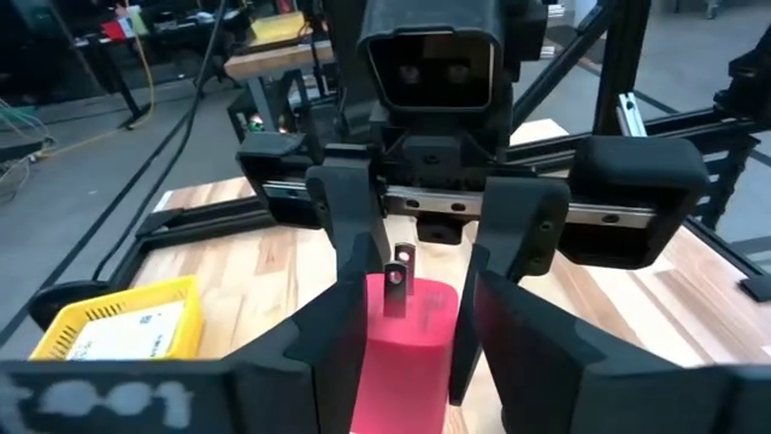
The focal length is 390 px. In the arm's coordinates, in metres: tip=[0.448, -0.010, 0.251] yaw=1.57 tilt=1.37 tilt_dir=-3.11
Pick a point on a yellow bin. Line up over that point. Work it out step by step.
Yellow bin: at (177, 289)
Where the gripper would land: (427, 308)
Offset right in the image ~ -0.285 m
Offset up in the image ~ 0.253 m
Image right, in the arm's axes = (cos(yaw), sin(yaw)) = (cos(1.57), sin(1.57)) = (0.001, 1.000)
Image up, in the arm's axes = (-sin(yaw), cos(yaw)) = (-1.000, 0.001)
Move = offset right * image right + offset up * image up = -0.285 * (0.001, 1.000) + 0.253 * (-1.000, 0.001) = (-0.253, -0.285) m
Target = tip + move = (0.448, -0.010) + (-0.253, -0.285) = (0.195, -0.295) m
Length of the move = sqrt((-0.253)**2 + (-0.285)**2) = 0.381 m
Lined up before moving (within 0.02 m)? 0.381 >= 0.02, so no
